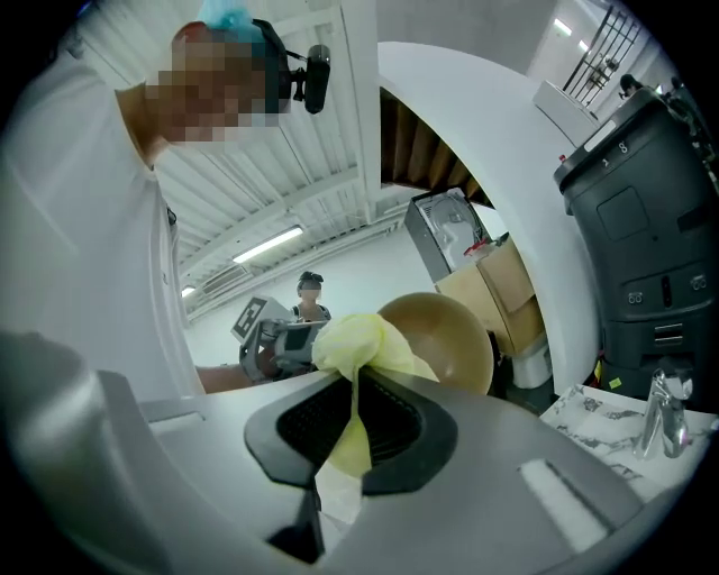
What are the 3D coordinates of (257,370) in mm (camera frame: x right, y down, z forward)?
(-100, 83, 143)

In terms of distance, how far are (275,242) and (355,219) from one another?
1.650 metres

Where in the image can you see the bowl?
(447, 334)

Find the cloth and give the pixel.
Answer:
(360, 344)

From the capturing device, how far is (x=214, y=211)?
1680mm

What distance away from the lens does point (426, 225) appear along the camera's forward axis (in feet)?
4.732

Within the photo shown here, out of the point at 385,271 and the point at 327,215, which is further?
the point at 385,271

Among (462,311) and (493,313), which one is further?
(493,313)

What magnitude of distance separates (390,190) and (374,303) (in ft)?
6.768

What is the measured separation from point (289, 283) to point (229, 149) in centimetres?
274.3

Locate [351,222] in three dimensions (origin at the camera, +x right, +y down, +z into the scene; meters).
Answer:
(-0.158, -1.264, 3.295)

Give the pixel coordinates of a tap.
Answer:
[660, 413]

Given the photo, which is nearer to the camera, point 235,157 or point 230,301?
point 235,157

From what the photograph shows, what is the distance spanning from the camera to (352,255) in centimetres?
356.7

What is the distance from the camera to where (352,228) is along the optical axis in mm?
3540

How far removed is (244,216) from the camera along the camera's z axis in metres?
2.015

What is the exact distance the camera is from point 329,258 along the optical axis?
3.603 metres

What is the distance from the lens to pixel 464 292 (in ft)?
2.657

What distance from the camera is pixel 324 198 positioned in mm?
2342

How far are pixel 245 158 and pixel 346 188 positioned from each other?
4.620ft
